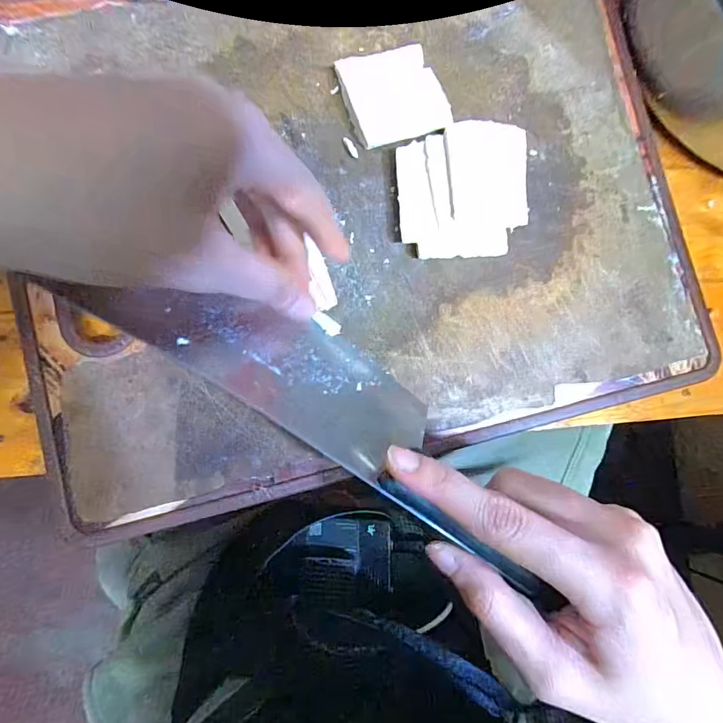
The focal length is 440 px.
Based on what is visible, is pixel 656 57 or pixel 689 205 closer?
pixel 656 57

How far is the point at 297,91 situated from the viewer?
0.250 meters

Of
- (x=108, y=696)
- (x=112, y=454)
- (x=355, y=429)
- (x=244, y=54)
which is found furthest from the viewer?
(x=108, y=696)

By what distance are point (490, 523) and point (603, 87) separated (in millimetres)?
275

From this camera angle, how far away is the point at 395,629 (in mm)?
266

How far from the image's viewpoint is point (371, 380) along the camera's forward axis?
0.200 m

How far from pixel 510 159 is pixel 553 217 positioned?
0.138ft

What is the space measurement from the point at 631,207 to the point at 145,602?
0.469 m

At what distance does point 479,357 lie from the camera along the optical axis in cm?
25.0

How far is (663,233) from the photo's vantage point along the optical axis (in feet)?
0.871

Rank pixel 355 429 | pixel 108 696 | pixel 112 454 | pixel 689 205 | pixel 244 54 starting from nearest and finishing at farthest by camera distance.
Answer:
pixel 355 429
pixel 112 454
pixel 244 54
pixel 689 205
pixel 108 696

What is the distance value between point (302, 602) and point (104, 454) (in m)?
0.182

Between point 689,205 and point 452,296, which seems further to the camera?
point 689,205

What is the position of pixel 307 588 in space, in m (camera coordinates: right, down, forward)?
(-0.040, 0.166, 0.324)

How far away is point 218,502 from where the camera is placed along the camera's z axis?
0.749 feet

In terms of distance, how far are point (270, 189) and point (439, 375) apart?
13.9cm

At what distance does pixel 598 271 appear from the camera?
26.1 cm

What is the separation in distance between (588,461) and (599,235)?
29.8 cm

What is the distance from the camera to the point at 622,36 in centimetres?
27.2

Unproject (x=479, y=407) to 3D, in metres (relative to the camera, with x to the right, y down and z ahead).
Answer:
(0.066, 0.026, 0.247)

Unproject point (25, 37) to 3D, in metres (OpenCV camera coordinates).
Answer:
(-0.180, -0.173, 0.237)

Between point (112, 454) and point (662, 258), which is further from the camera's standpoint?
point (662, 258)

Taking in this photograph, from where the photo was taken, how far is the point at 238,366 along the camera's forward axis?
160 millimetres
